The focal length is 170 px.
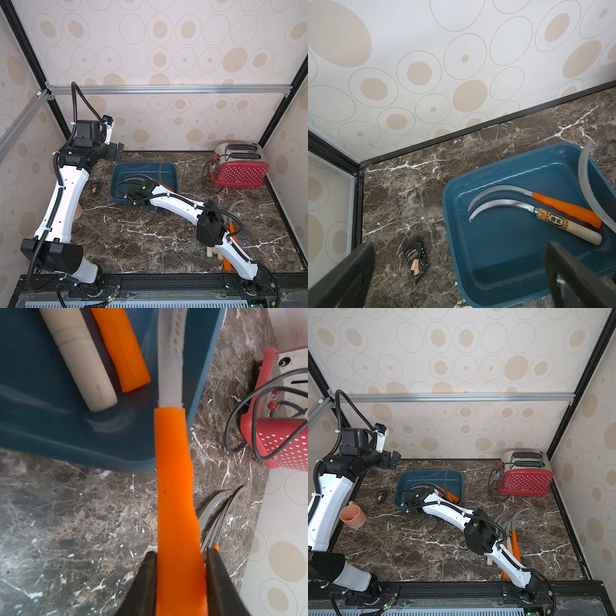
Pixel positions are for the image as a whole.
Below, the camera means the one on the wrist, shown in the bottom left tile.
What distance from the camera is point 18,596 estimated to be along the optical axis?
154mm

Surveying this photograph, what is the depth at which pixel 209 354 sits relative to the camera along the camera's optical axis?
0.14m

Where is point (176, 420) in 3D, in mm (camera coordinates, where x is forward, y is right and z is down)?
(87, 12, -20)

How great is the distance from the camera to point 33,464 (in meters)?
0.15

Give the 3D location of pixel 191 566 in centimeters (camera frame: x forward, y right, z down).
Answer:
(7.3, 1.7, 4.3)

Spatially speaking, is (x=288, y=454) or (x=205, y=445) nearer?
(x=205, y=445)

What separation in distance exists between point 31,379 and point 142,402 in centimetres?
8.1

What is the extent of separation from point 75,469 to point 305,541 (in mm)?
639

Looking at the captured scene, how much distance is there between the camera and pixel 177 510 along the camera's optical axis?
0.08m

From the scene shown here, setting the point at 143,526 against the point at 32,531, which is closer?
the point at 32,531

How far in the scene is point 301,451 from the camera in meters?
0.29

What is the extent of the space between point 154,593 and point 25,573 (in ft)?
0.42

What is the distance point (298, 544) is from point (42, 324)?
698 millimetres

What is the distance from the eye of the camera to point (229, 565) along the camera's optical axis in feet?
1.36

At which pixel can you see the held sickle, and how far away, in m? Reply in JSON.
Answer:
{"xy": [173, 482], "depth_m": 0.083}

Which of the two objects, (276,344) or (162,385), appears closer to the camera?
(162,385)

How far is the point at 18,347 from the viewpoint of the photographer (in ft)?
0.41
